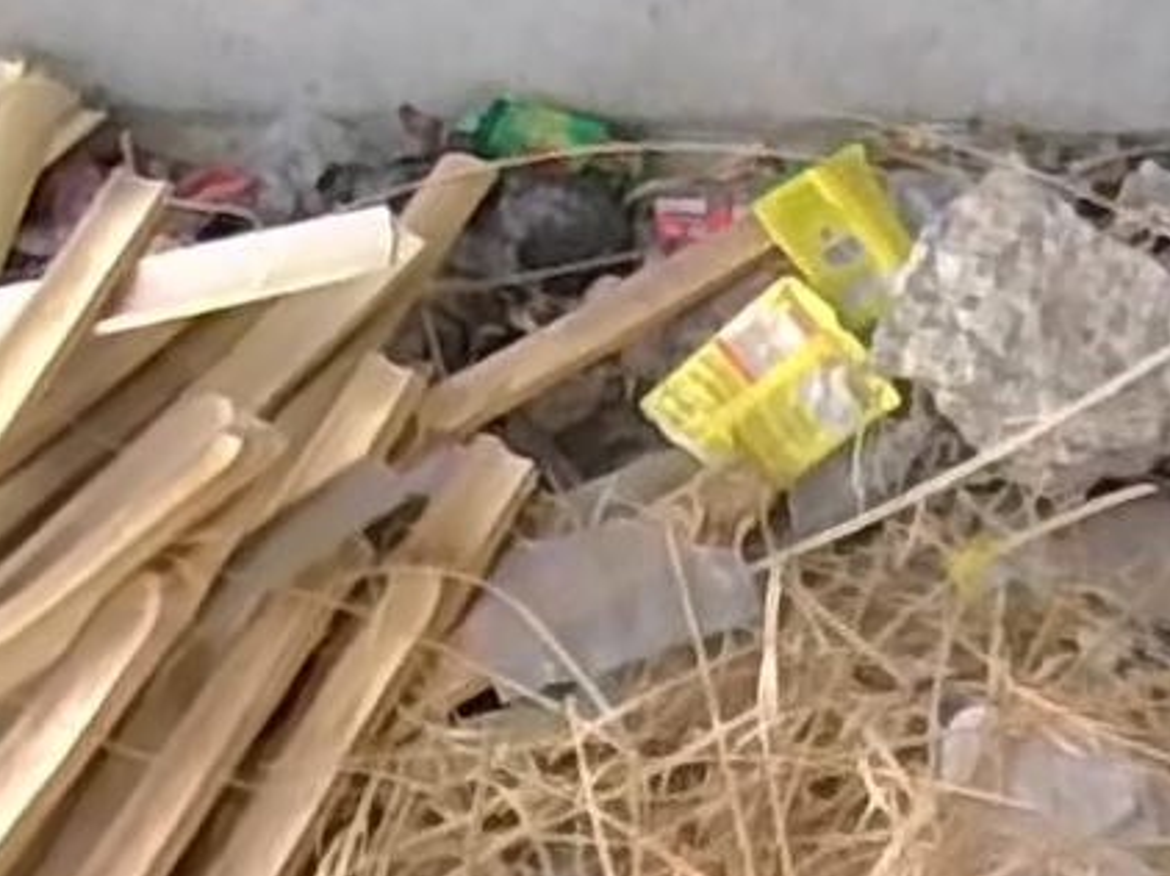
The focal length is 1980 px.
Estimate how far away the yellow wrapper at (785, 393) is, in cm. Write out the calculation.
Edges: (669, 442), (828, 304)
True size ≈ 12.4 cm
Apparent size = √((828 - 669)² + (442 - 304)²) = 211 px
Distance from the camera = focal length × true size / apparent size = 1980 × 12.4 / 211 = 116.4 cm
